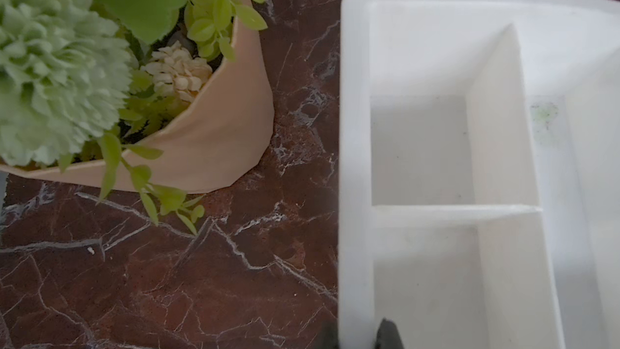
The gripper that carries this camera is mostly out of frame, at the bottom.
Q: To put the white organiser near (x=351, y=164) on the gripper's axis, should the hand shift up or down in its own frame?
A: up
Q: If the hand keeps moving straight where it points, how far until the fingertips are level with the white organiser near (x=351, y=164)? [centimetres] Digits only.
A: 2.8
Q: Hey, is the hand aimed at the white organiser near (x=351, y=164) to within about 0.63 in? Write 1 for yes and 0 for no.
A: 0
